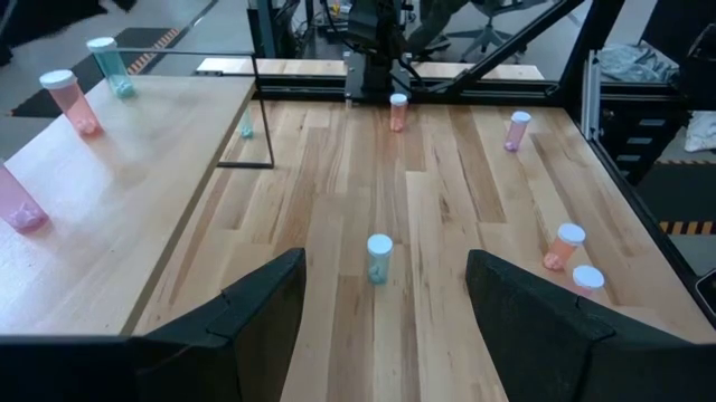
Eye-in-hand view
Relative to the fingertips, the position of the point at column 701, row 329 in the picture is lower.
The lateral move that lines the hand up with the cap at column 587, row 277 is 21.0 centimeters right.
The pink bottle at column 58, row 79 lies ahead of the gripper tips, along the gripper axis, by 25.3 centimeters.
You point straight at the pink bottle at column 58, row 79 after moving 29.0 centimeters left and 5.1 centimeters up.
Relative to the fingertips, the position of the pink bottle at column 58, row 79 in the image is higher.
